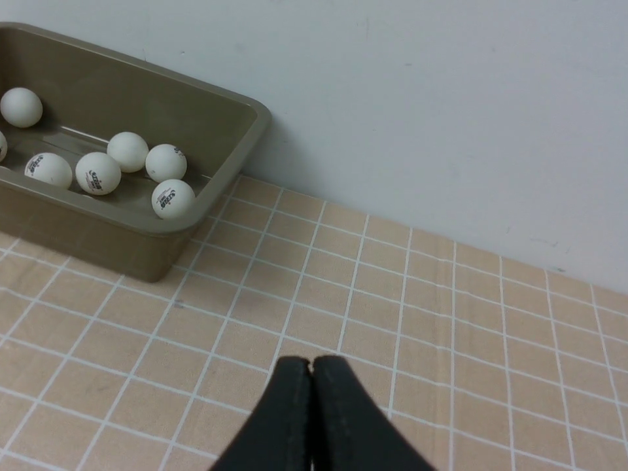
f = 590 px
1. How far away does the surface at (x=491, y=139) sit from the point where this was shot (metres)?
Looks like 0.561 metres.
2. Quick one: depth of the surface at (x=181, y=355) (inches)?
Depth: 17.6 inches.
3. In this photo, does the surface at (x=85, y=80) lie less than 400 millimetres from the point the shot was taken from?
nope
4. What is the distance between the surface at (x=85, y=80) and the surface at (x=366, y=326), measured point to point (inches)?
Just about 14.7 inches.
